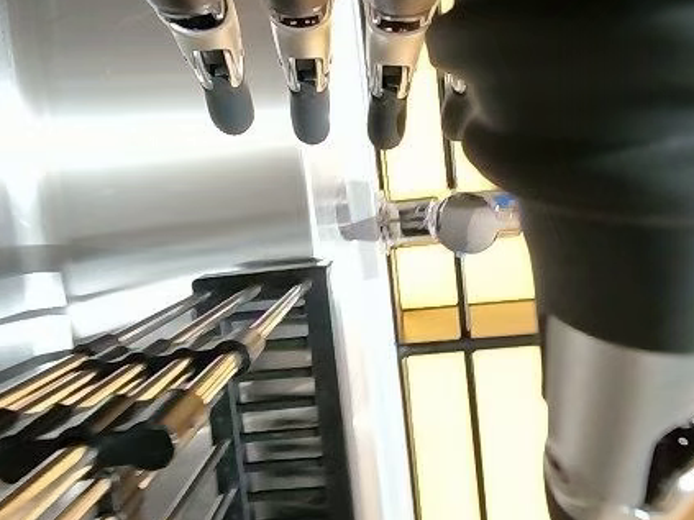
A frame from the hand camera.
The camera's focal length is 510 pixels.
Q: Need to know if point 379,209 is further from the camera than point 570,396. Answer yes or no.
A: yes
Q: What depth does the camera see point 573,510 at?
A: Maybe 8.4 cm.
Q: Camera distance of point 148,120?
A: It's about 37.0 cm away.
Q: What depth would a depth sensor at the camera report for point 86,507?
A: Its depth is about 17.9 cm.
